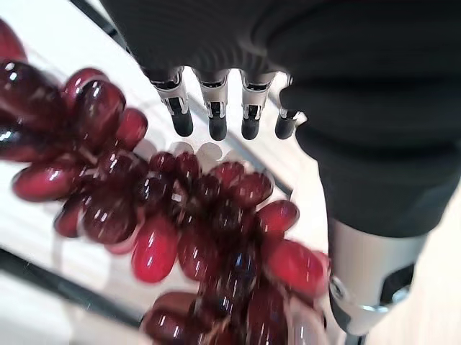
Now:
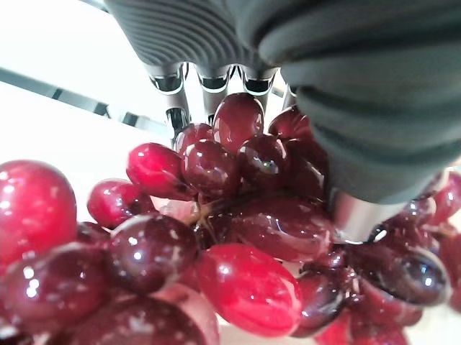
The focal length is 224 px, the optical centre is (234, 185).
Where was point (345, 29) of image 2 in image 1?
on the gripper
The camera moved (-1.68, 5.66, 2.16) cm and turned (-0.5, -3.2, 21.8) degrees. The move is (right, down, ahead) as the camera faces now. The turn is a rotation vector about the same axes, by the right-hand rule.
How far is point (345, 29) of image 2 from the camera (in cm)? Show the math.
In image 1: it moves with the camera, so can't triangulate
Depth by eye ≈ 4.0 cm
